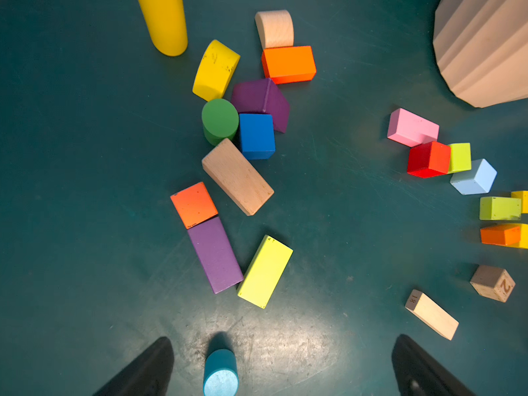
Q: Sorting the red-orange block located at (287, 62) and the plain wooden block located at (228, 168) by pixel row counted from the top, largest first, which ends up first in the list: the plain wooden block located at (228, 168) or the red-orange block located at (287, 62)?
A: The plain wooden block.
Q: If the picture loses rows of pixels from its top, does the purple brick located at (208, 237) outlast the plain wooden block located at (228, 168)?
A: Yes.
